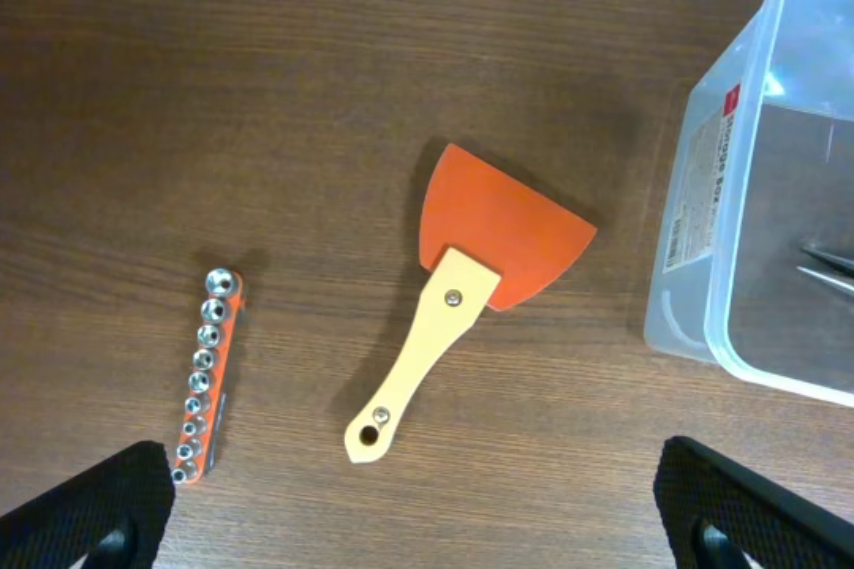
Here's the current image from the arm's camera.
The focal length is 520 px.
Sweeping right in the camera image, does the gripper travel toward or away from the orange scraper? Toward.
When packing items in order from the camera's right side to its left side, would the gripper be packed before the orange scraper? No.
